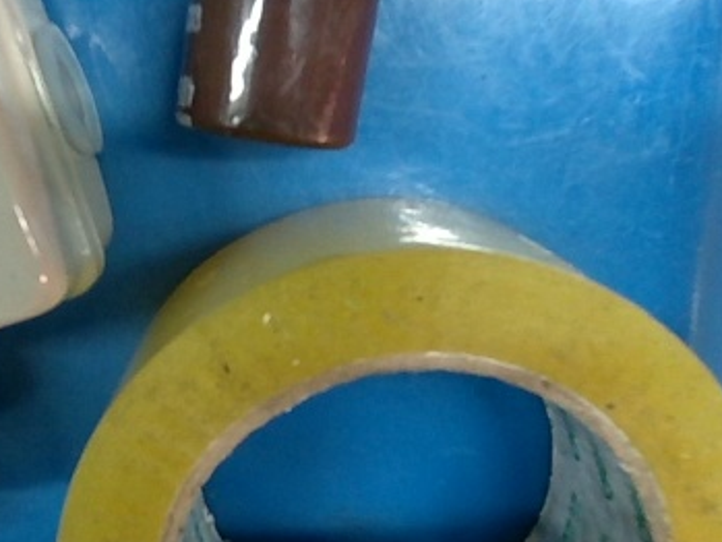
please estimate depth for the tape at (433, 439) approximately 17 cm
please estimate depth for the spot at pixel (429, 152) approximately 15 cm
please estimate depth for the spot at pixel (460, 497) approximately 17 cm
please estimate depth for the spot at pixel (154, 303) approximately 15 cm
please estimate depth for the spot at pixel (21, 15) approximately 11 cm
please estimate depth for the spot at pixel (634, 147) approximately 16 cm
